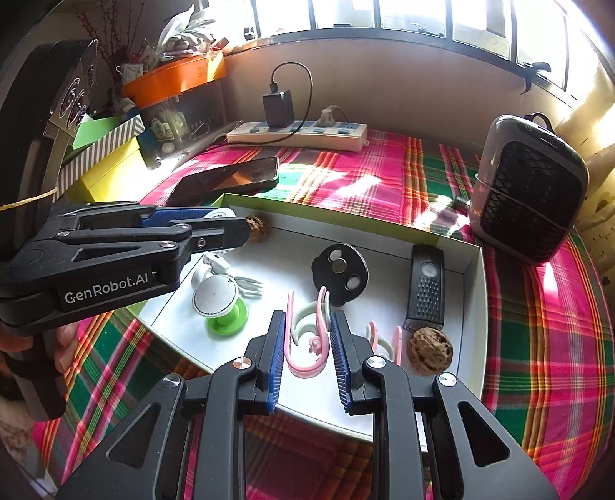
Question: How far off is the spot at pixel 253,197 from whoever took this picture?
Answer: 8in

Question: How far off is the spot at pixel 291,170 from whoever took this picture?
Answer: 12in

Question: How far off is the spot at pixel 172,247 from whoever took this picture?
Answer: 3in

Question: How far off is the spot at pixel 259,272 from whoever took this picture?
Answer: 8in

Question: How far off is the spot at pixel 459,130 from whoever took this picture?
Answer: 14in

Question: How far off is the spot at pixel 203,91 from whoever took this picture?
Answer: 17in

